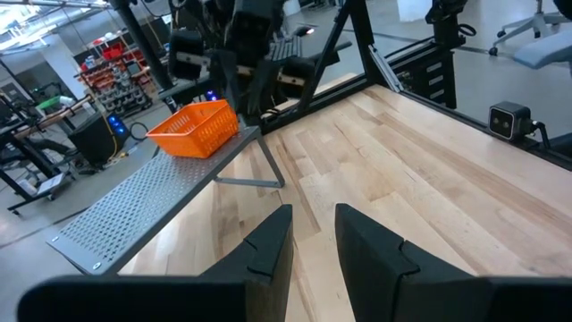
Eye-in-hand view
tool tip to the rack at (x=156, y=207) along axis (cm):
26
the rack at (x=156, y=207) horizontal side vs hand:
left
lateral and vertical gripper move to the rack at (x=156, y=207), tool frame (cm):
left by 19 / down by 14
